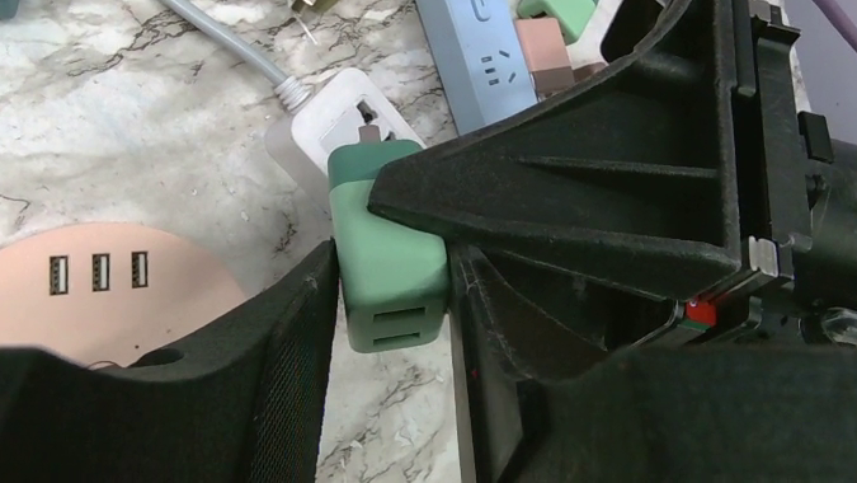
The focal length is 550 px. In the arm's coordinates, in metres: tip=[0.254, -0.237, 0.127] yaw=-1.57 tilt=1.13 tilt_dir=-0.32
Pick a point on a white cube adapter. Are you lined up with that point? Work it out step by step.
White cube adapter: pixel (337, 121)
Where the gripper would land if lowered straight down: (394, 253)
Gap right in the image ≈ 0.023 m, after correcting for the viewing angle (in raw pixels, the point is left of the landing spot)
Gap up in the image ≈ 0.060 m
Image right, in the arm's axes = (cos(yaw), sin(yaw)) = (cos(-1.57), sin(-1.57)) = (0.001, -1.000)
Image up, in the arm's axes = (-sin(yaw), cos(yaw)) = (1.000, 0.001)
Move = gap right * image right + gap up * image up = 0.023 * (0.001, -1.000) + 0.060 * (1.000, 0.001) = (0.060, -0.023) m
Goal = tip + move = (0.254, -0.237) + (0.060, -0.023) = (0.314, -0.260) m
Distance to move = sqrt(0.060^2 + (-0.023)^2) = 0.064 m
Lined up (within 0.02 m)? 0.064 >= 0.02, so no
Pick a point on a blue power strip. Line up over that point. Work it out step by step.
Blue power strip: pixel (472, 46)
Where the gripper would land if lowered straight down: (394, 253)
Gap right in the image ≈ 0.102 m
Gap up in the image ≈ 0.113 m
Image right, in the arm's axes = (cos(yaw), sin(yaw)) = (cos(-1.57), sin(-1.57)) = (0.001, -1.000)
Image up, in the arm's axes = (-sin(yaw), cos(yaw)) = (1.000, 0.001)
Move = gap right * image right + gap up * image up = 0.102 * (0.001, -1.000) + 0.113 * (1.000, 0.001) = (0.113, -0.102) m
Goal = tip + move = (0.254, -0.237) + (0.113, -0.102) = (0.367, -0.339) m
Distance to move = sqrt(0.113^2 + (-0.102)^2) = 0.152 m
Already lined up (within 0.02 m)? 0.152 >= 0.02, so no
